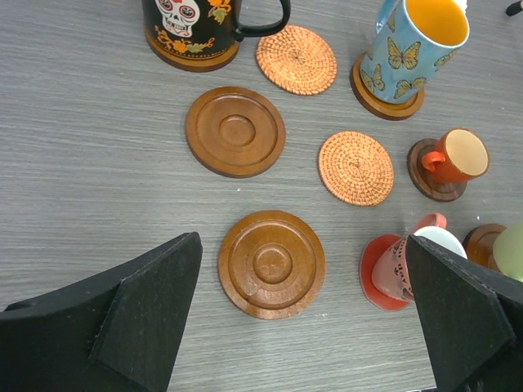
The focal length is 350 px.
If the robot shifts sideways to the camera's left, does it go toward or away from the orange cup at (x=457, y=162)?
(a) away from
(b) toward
a

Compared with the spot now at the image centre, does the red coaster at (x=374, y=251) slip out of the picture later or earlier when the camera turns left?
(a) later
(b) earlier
b

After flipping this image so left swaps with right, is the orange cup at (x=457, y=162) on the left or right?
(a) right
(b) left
b

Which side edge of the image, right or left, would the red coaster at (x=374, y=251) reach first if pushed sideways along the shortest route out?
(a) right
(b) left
a

